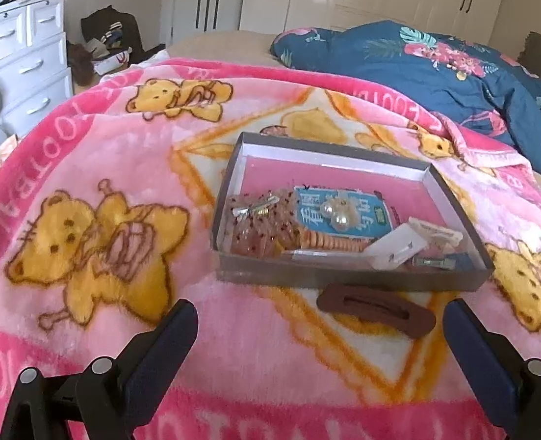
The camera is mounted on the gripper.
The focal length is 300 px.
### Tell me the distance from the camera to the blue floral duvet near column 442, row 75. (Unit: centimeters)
~57.9 cm.

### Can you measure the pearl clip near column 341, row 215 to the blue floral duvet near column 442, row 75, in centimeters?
~53.6 cm.

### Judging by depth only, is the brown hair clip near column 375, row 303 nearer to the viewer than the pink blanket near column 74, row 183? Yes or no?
Yes.

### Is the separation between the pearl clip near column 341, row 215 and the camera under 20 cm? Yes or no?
No.

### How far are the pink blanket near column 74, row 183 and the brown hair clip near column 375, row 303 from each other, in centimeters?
~39.4 cm.

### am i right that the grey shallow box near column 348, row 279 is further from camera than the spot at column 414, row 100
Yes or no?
No.

